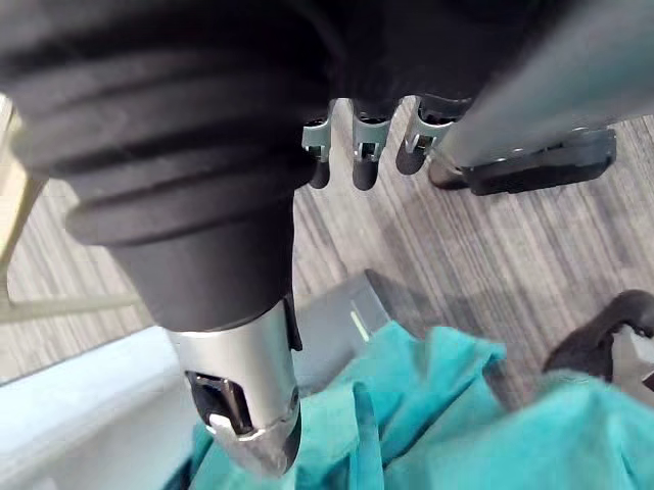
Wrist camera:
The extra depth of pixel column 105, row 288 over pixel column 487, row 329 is 35.6 centimeters.
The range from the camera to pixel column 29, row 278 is 101.3 centimeters.
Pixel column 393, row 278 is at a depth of 57.3 centimeters.
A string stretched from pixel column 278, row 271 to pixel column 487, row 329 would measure 58.2 centimeters.
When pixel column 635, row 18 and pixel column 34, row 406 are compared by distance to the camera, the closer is pixel column 635, row 18.
